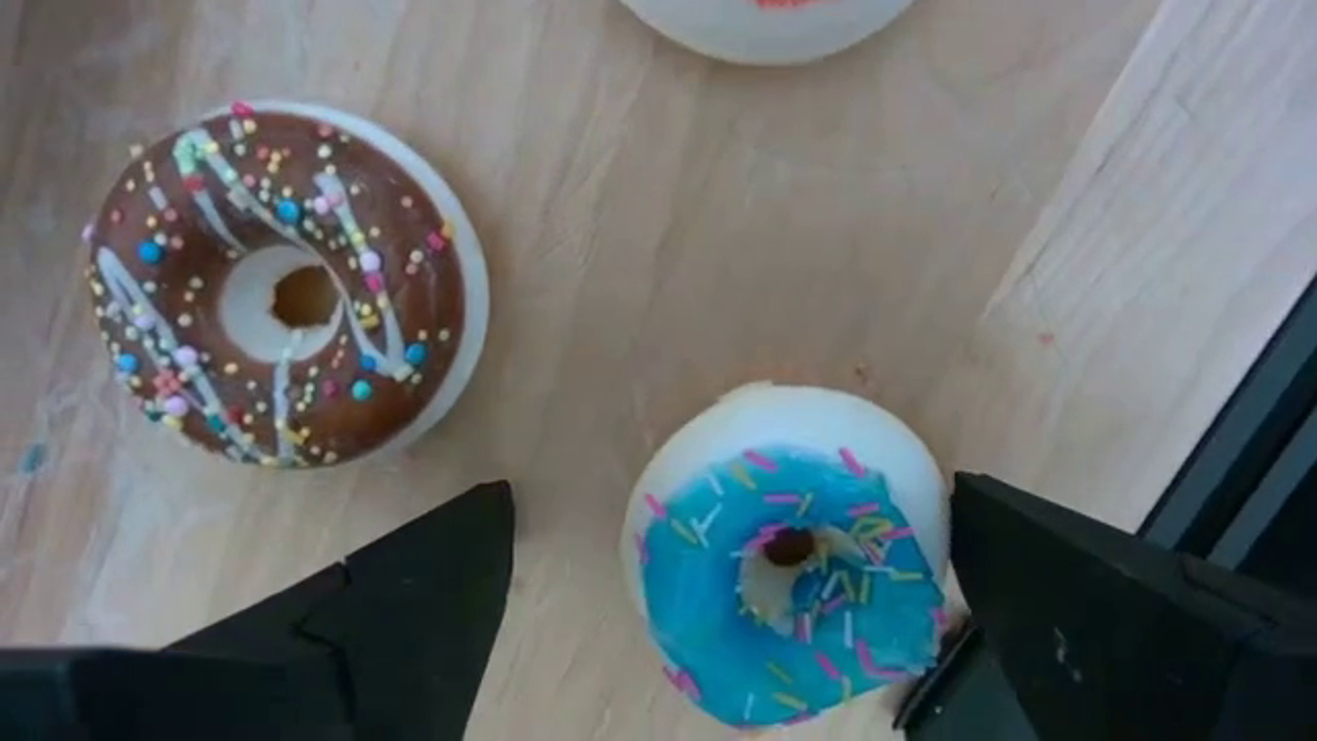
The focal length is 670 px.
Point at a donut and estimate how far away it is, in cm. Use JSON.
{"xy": [291, 280], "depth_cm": 9.4}
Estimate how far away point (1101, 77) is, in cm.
9.8
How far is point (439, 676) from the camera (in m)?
0.079
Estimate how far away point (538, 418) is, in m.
0.107
